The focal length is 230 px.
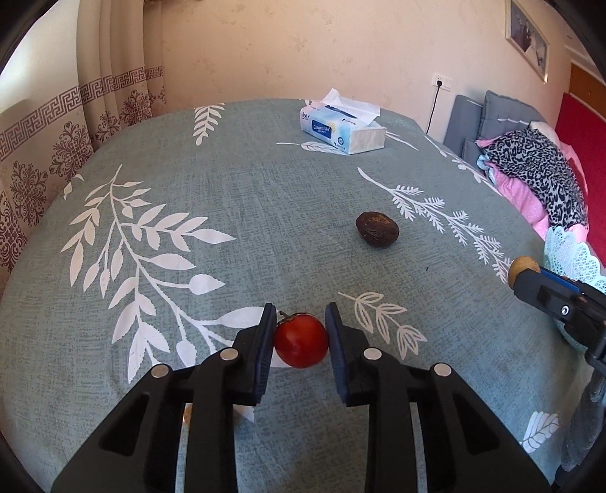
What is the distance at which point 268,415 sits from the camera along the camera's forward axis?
11.1 centimetres

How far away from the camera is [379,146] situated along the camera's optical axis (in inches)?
13.98

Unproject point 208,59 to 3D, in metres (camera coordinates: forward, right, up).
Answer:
(0.709, -0.403, 0.841)

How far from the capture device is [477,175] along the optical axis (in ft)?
1.15

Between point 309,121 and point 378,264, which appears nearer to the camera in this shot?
point 378,264

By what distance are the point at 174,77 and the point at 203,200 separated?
3.220ft

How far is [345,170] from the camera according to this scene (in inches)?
11.45

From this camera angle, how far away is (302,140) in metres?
0.35

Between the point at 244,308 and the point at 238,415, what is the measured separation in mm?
75

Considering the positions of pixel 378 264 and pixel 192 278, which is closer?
pixel 192 278

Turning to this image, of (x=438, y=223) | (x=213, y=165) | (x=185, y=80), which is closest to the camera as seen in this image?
(x=438, y=223)

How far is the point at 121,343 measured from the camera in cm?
12.4

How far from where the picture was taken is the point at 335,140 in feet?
1.08

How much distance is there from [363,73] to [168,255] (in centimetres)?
125.4

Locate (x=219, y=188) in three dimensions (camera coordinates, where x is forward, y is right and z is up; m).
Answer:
(0.247, -0.092, 0.070)

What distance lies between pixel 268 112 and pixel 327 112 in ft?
0.44

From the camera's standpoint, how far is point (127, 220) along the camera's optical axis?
20.2 cm

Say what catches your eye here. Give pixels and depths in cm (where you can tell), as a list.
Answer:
- table (227, 190): 24.7 cm
- basket (572, 254)
- tissue pack (343, 129): 30.5 cm
- dark brown wrinkled fruit (377, 230): 19.4 cm
- red tomato (301, 339): 10.4 cm
